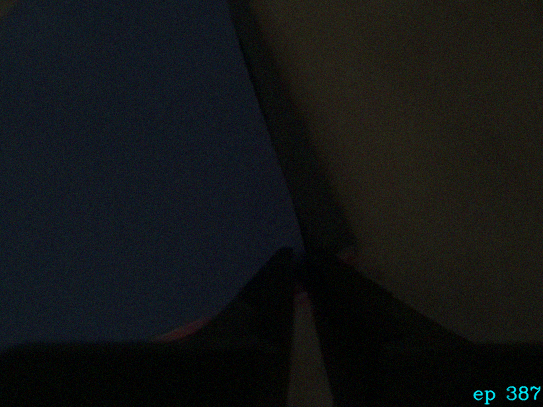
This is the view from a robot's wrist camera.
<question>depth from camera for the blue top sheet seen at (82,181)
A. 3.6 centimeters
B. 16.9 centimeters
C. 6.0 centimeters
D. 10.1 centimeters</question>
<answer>B</answer>
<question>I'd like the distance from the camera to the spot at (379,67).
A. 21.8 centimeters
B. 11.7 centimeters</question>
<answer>B</answer>
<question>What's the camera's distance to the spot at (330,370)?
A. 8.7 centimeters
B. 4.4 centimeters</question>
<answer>A</answer>
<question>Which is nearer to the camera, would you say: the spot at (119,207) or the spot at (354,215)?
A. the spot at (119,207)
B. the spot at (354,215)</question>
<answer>B</answer>
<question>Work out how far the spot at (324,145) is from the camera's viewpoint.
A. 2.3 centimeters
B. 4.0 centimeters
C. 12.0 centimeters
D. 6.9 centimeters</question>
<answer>C</answer>
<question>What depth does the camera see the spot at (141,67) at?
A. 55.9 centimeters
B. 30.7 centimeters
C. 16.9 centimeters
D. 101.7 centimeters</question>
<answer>C</answer>
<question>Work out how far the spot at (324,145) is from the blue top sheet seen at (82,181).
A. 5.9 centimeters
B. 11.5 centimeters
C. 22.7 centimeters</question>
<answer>B</answer>
